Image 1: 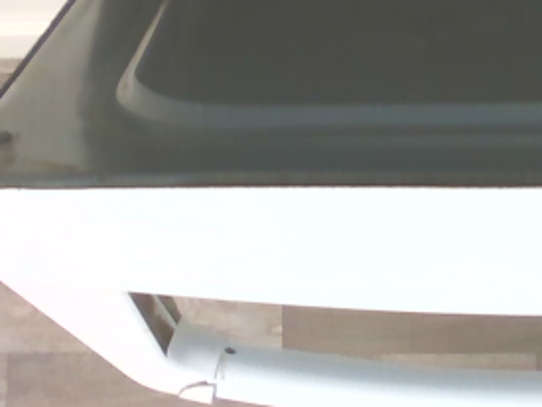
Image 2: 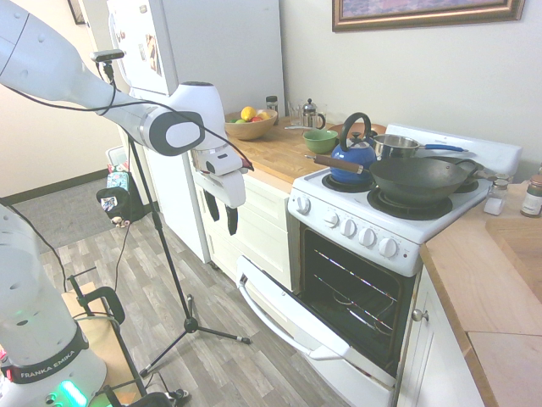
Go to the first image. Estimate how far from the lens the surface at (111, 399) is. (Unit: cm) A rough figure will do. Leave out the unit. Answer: 114
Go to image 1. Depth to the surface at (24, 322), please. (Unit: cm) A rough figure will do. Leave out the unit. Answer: 116
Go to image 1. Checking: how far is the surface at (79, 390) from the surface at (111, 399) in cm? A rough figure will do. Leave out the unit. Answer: 3
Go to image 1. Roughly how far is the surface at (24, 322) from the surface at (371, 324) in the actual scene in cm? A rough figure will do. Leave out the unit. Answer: 33
